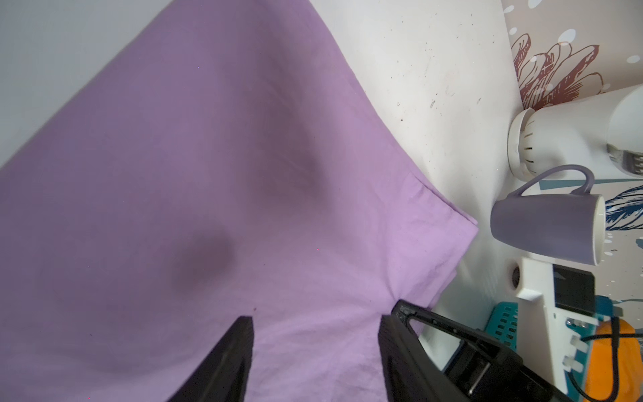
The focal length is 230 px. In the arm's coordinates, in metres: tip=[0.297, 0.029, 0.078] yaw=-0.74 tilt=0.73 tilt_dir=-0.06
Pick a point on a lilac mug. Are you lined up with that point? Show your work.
Lilac mug: at (554, 225)
Going straight down, the gripper lands at: (262, 276)
Offset right in the picture ≈ 0.348 m
Offset up in the picture ≈ 0.009 m
Picture right, in the arm's axes = (cos(yaw), sin(yaw)) = (cos(-0.74), sin(-0.74)) = (0.738, -0.674)
Picture up, in the arm's axes = (-sin(yaw), cos(yaw)) = (0.674, 0.738)
Move = offset right × picture right + offset up × picture up = 0.348 × (0.738, -0.674) + 0.009 × (0.674, 0.738) = (0.263, -0.228) m
Goal = tip + move = (0.297, 0.029) + (0.263, -0.228) = (0.560, -0.199) m
Distance to move = √(0.263² + (-0.228)²) = 0.348 m
Lined up (within 0.02 m)? 0.348 ≥ 0.02, so no
